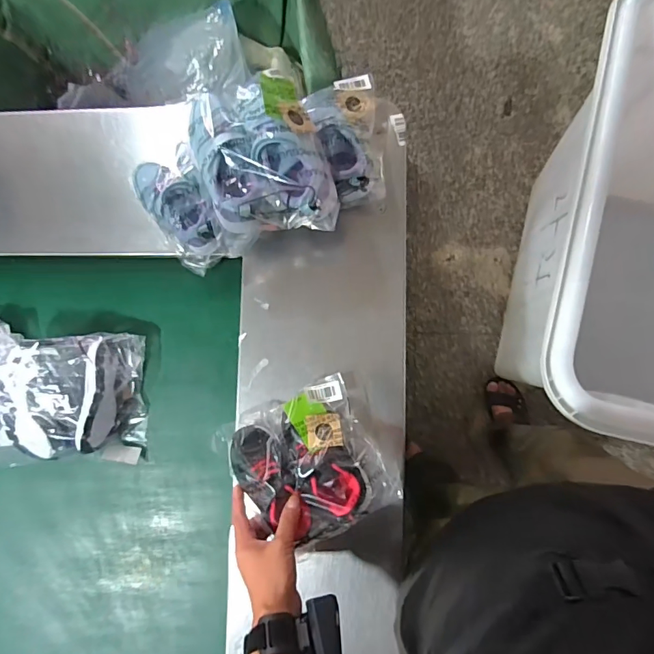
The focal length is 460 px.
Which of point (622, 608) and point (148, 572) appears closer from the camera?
point (622, 608)

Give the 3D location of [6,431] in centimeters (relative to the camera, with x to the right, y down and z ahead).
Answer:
(-48.2, 15.7, 68.9)

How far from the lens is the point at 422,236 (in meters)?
1.380

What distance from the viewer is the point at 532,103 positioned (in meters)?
1.359

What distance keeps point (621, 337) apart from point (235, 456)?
1264 millimetres

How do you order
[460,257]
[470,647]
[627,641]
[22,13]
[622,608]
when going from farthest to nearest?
[460,257] → [22,13] → [470,647] → [622,608] → [627,641]

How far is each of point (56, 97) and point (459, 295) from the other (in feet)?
3.880

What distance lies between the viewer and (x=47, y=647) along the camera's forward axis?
685 mm

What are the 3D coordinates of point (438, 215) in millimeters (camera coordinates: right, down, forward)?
(336, -334, 1362)

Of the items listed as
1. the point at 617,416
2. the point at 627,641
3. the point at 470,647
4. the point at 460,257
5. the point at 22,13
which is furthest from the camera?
the point at 460,257

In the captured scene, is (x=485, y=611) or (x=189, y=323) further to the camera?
(x=189, y=323)

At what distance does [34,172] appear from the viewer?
44.81 inches

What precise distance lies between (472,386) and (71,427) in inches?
40.53

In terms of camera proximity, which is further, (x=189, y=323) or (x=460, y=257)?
(x=460, y=257)

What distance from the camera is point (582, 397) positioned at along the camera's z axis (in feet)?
2.170

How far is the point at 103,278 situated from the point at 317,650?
0.623 metres

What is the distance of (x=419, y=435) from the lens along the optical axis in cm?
134.4

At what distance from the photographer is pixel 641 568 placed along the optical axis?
341mm

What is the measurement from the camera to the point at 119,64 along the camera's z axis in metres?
1.161

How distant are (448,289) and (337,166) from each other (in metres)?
0.799

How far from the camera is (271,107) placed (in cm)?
54.5

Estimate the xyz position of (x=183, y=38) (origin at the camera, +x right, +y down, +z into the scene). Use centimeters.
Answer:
(-32.5, -65.4, 103.0)

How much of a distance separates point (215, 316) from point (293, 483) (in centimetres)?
28.5
